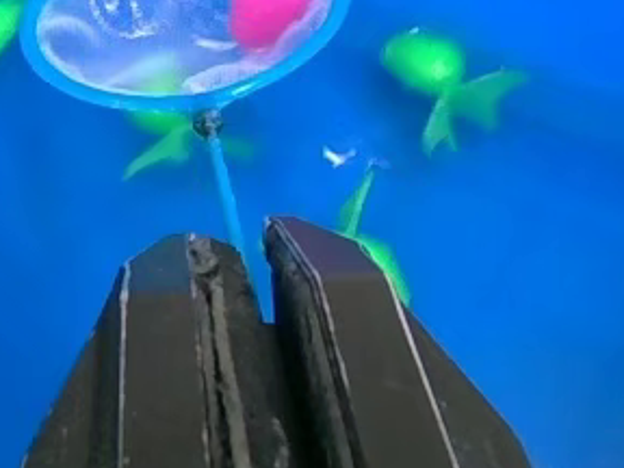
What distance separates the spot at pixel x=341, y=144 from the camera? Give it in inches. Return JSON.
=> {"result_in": 8.8}
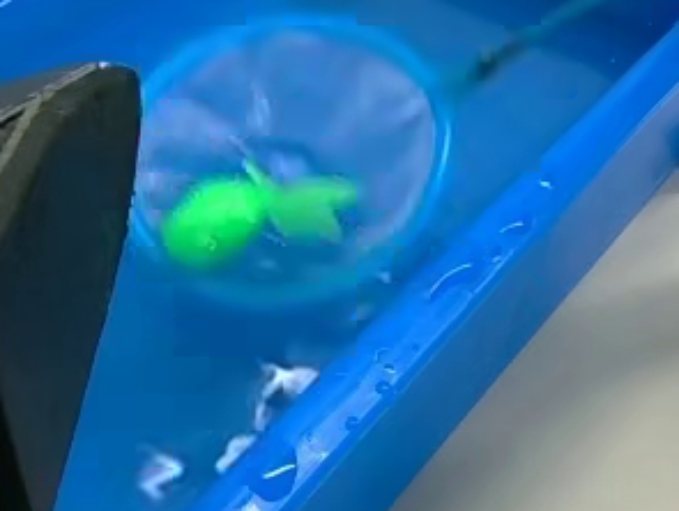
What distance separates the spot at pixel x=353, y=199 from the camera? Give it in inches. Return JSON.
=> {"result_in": 8.5}
